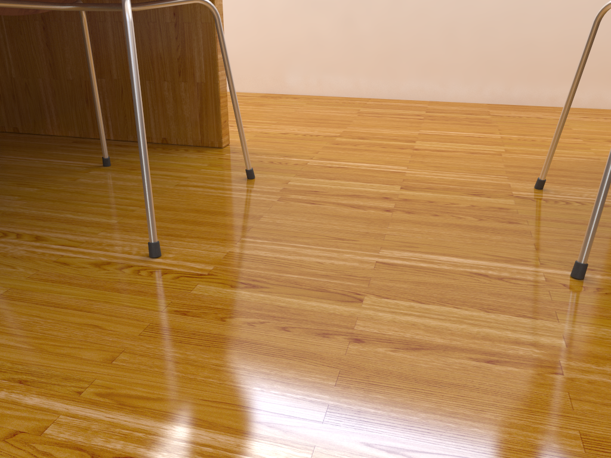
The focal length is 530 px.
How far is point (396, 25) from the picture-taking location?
206 centimetres

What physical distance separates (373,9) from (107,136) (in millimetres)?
1170

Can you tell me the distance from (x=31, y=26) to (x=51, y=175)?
51 centimetres

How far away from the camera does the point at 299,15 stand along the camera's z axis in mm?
2146

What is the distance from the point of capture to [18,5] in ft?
2.77

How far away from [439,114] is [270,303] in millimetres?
1390

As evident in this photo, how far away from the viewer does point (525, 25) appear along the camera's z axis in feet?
6.40

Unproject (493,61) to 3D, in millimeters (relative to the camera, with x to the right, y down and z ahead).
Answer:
(717, -642, 2023)

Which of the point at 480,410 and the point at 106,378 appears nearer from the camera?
the point at 480,410

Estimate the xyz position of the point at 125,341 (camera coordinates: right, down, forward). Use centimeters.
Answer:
(-20, 13, 60)

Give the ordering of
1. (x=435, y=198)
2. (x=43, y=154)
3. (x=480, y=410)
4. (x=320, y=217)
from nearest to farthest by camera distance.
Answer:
(x=480, y=410) → (x=320, y=217) → (x=435, y=198) → (x=43, y=154)

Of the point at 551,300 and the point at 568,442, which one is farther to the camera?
the point at 551,300

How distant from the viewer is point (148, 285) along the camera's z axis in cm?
72

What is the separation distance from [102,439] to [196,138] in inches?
41.4

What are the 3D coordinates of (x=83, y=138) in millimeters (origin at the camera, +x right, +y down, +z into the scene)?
(-632, -257, 1504)

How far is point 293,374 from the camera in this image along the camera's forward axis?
54 centimetres

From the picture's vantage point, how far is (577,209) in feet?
3.26

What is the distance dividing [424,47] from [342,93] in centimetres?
37

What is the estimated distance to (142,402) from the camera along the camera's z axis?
50 centimetres

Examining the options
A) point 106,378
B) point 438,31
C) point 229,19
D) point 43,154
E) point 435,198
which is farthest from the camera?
point 229,19

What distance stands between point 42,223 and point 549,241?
0.85 m

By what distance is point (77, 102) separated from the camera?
147 centimetres
